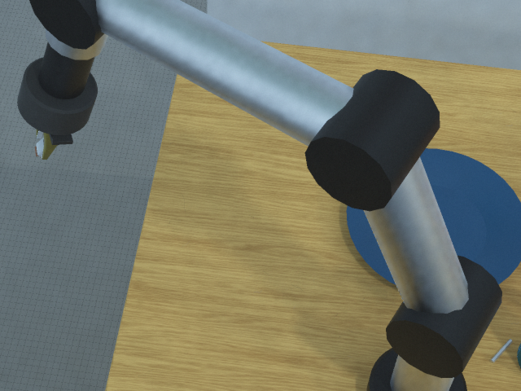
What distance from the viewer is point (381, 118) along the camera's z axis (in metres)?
0.828

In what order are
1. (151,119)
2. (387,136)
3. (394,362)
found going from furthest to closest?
(151,119) → (394,362) → (387,136)

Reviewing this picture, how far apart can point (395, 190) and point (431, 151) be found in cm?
51.3

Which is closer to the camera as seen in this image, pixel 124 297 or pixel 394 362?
pixel 394 362

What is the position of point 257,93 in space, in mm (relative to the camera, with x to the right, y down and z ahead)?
(-2, -88, 888)

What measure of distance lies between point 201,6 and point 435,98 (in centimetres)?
123.8

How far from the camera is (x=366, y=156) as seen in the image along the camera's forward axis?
0.813 meters

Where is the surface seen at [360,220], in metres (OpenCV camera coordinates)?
(0.123, 0.031, 1.269)

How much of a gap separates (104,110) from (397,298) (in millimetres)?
1262

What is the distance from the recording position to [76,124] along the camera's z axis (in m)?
1.136

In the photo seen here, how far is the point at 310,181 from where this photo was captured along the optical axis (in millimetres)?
1320

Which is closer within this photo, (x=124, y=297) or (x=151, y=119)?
(x=124, y=297)

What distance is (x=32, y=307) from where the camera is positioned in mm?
2029

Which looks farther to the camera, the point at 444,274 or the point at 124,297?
the point at 124,297

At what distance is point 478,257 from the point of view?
4.118 ft

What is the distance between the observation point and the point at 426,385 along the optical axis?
1050 millimetres

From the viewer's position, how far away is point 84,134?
2288mm

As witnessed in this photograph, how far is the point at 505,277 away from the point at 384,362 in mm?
198

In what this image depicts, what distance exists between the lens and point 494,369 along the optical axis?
3.848ft

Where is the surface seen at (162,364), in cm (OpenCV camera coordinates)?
(-11.1, 19.0, 116.2)

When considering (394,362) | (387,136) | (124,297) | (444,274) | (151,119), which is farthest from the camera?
(151,119)

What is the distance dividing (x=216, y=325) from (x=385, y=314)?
198 millimetres

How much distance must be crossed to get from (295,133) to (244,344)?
0.377 meters
